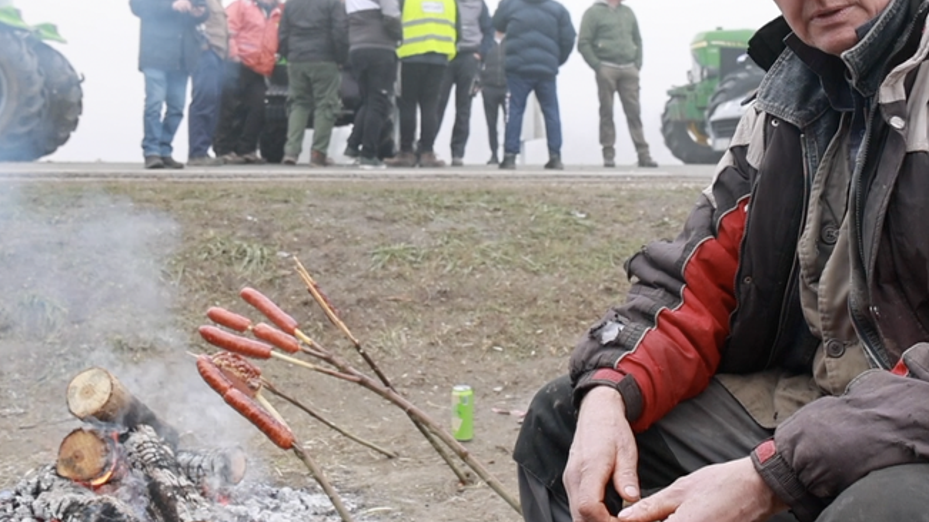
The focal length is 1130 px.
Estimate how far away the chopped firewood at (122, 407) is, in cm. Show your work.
Edge pixels: (66, 399), (177, 433)
True size ≈ 35.2 cm
Size in pixels = √((177 - 66)² + (433 - 399)²) = 116 px
Depth = focal length · true size / size in pixels = 1130 · 35.2 / 116 = 342.9 cm
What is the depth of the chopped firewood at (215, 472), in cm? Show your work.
Edge pixels: (178, 466), (246, 465)
True size ≈ 21.9 cm
Size in pixels = √((246 - 178)² + (466 - 465)²) = 68 px
Depth = focal length · true size / size in pixels = 1130 · 21.9 / 68 = 363.9 cm
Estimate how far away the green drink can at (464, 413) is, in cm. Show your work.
Edge pixels: (462, 385), (462, 441)
True size ≈ 22.8 cm
Size in pixels = 441 - 385 = 56 px
Depth = focal length · true size / size in pixels = 1130 · 22.8 / 56 = 460.1 cm
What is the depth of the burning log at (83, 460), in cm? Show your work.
Edge pixels: (56, 458), (118, 458)
True size ≈ 17.6 cm
Size in pixels = 118 - 56 = 62 px
Depth = focal length · true size / size in pixels = 1130 · 17.6 / 62 = 320.8 cm
